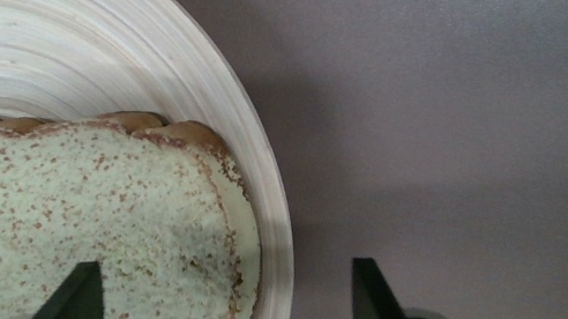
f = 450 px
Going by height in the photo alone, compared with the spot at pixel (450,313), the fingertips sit higher.
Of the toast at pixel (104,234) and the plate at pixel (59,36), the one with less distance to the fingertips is the toast.
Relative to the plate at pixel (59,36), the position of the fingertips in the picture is lower.
